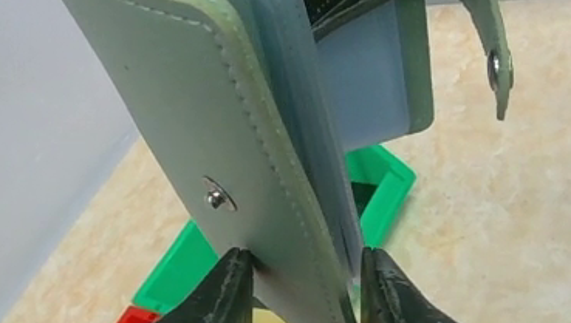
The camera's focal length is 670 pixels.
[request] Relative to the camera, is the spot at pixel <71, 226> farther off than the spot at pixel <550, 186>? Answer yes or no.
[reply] Yes
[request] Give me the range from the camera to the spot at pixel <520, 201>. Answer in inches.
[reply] About 24.8 in
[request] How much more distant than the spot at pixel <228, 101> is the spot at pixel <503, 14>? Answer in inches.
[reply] About 29.1 in
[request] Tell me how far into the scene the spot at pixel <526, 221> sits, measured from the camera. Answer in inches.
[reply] About 24.1 in
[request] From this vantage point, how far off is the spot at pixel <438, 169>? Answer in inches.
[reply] About 27.6 in
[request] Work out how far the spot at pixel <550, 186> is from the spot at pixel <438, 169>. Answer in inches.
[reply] About 4.6 in
